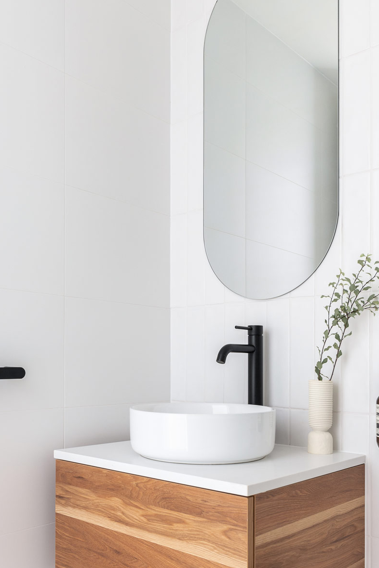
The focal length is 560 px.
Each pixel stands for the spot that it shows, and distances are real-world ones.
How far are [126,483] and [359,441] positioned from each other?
58cm

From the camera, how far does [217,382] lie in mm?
1680

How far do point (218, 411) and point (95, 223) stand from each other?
2.06 ft

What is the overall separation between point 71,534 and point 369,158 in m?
1.16

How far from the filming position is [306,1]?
1578 mm

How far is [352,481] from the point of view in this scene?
50.9 inches

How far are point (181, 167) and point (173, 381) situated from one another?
0.70 meters

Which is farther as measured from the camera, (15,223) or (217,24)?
(217,24)

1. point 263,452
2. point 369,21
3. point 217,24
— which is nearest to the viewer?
point 263,452

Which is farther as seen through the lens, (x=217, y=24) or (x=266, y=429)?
(x=217, y=24)

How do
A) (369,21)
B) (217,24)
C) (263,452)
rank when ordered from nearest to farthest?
(263,452)
(369,21)
(217,24)

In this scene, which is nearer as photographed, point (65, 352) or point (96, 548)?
point (96, 548)

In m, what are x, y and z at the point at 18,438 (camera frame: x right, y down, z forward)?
(-0.42, 0.38, 1.35)

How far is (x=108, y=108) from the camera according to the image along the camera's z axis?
1.68 m

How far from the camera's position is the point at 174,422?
116cm

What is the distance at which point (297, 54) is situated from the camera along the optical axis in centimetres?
160

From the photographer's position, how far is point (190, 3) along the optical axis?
1883 mm

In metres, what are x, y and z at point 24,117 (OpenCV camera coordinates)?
(-0.42, -0.42, 1.43)

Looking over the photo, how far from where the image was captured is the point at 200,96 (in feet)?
5.98

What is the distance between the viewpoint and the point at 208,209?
1.77 metres

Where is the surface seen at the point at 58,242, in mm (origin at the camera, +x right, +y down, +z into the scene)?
(-349, -111, 1491)

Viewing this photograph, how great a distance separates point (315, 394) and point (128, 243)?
0.71 m

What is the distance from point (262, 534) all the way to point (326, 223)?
801 mm
